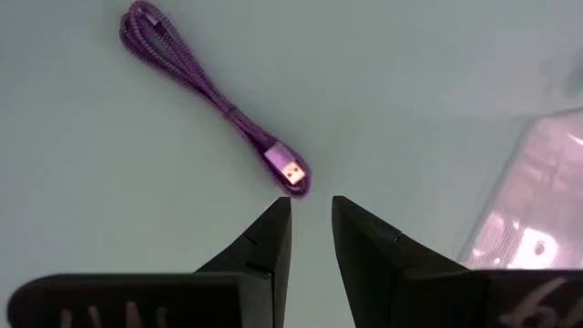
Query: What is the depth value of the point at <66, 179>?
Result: Around 0.199 meters.
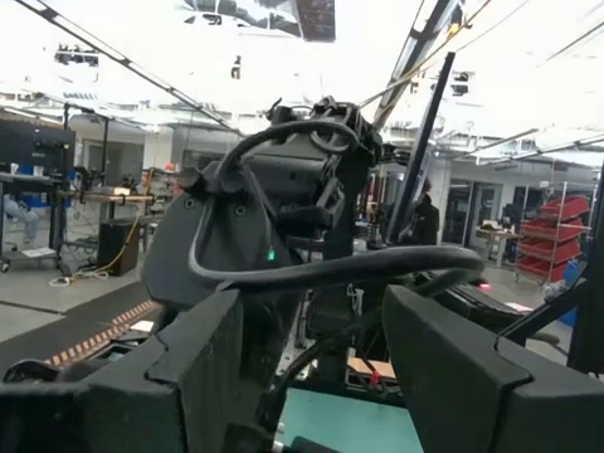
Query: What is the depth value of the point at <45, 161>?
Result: Around 4.256 meters.
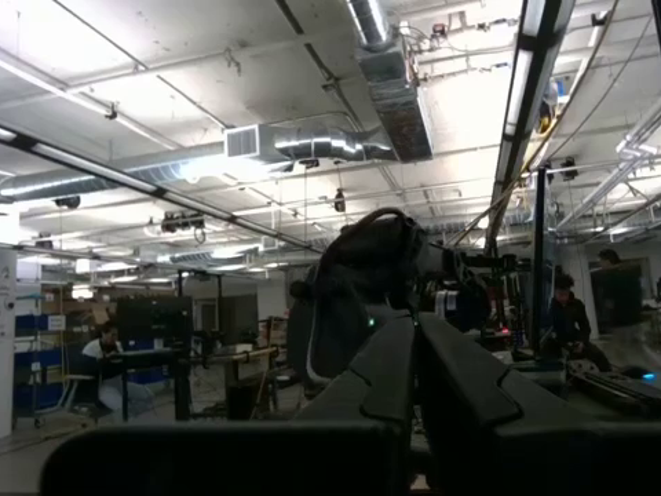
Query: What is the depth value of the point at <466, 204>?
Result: Around 5.498 meters.
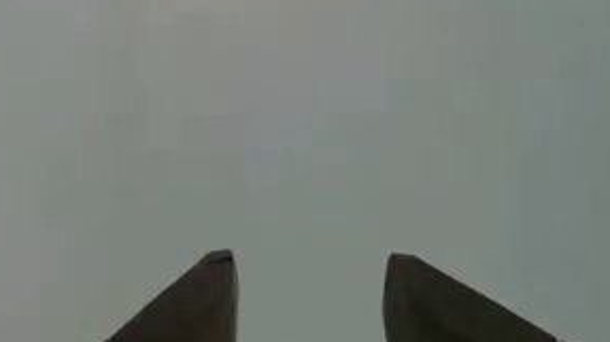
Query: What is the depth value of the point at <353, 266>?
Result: Around 0.305 meters.
